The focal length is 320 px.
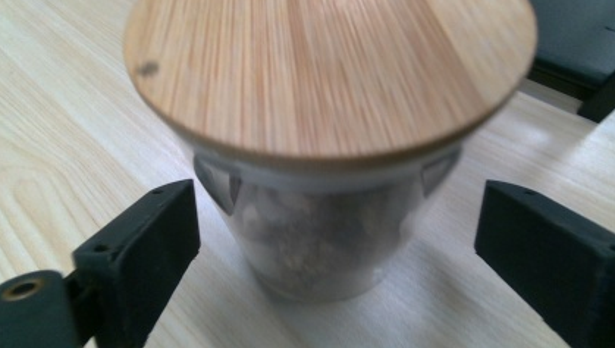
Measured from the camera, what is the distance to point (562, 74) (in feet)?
0.488

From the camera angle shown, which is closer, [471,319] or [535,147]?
[471,319]

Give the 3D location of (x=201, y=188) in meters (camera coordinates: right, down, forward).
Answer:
(-0.046, 0.006, 0.138)

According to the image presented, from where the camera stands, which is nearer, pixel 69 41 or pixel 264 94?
pixel 264 94

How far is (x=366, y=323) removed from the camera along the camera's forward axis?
0.350 ft

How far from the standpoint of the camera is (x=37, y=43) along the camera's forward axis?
198 mm

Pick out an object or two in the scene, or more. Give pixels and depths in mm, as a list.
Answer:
- jar [326, 174]: 39 mm

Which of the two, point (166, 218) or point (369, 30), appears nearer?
point (369, 30)

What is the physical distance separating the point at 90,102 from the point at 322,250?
16.2cm

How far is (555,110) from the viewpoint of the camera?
6.03 inches

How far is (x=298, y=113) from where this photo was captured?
4.1 centimetres

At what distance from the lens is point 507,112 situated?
6.06 inches

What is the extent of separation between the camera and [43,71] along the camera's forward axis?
183 mm

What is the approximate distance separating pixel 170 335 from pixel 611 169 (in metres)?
0.186

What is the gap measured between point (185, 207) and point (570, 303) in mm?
90

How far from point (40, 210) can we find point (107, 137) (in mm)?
42

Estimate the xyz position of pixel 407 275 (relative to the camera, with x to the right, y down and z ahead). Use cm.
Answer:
(3.6, 3.6, 11.4)

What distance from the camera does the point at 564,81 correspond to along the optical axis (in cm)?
15.3
